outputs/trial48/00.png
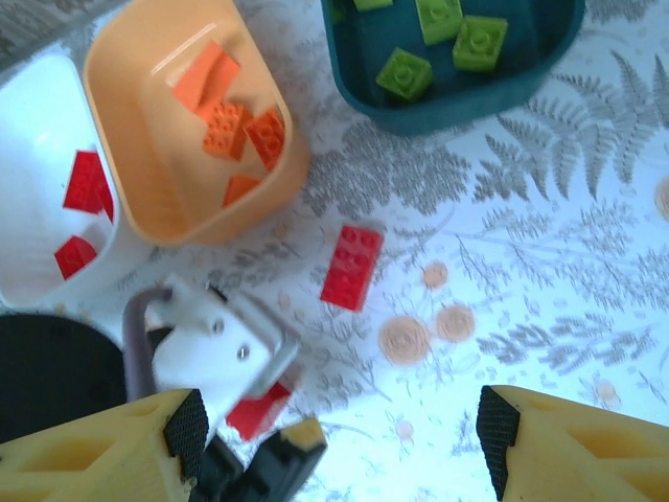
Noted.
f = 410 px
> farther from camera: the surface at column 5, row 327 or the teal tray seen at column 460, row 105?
the teal tray seen at column 460, row 105
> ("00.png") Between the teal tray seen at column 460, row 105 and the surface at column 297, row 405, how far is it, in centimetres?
26.1cm
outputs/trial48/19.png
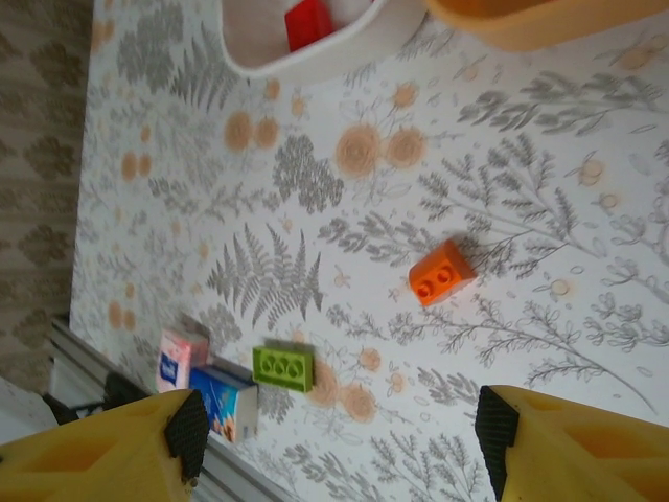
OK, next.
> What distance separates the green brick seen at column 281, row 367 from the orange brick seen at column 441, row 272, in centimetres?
18.3cm
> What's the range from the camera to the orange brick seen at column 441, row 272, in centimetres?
24.8cm
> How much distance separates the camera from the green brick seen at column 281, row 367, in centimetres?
36.1cm
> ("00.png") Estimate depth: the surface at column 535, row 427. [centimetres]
7.0cm
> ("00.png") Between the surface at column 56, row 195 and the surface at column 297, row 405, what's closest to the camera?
the surface at column 297, row 405
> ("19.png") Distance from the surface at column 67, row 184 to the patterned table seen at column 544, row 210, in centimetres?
71.6cm
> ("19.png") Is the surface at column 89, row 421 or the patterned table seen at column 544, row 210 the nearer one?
the surface at column 89, row 421
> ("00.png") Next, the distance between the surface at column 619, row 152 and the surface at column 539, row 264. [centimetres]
9.6cm
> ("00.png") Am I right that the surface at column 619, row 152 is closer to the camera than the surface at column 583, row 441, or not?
no
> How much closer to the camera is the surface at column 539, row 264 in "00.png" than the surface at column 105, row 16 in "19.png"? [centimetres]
27.8cm
